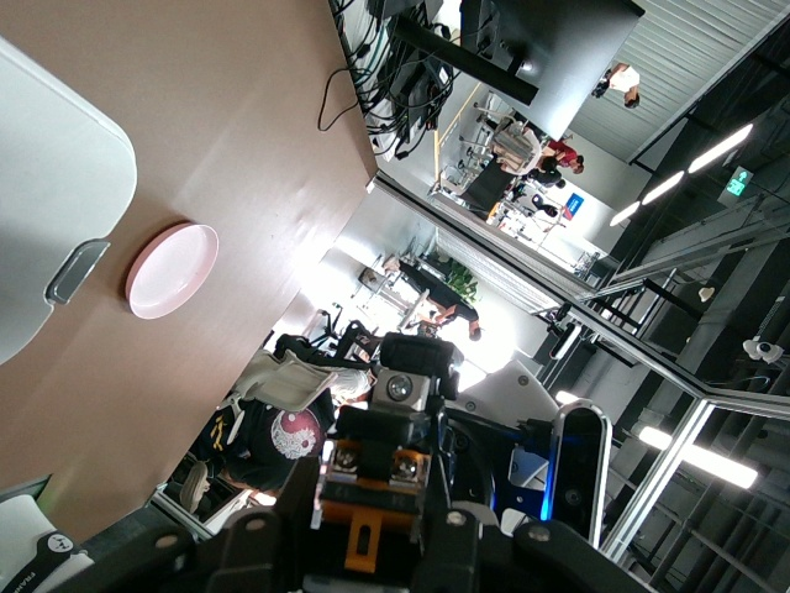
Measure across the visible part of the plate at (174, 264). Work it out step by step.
True size: about 19.1 cm
Opposite edges: (131, 308), (211, 228)
Size in pixels = sqrt((211 - 131)^2 + (308 - 228)^2) = 113 px
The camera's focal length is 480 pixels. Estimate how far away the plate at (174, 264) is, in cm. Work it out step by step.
Depth = focal length * true size / size in pixels = 480 * 19.1 / 113 = 81.1 cm
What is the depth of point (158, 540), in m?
0.107
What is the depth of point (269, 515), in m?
0.120
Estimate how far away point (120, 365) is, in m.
0.874
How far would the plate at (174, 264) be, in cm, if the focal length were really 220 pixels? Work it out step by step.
Depth = focal length * true size / size in pixels = 220 * 19.1 / 113 = 37.2 cm
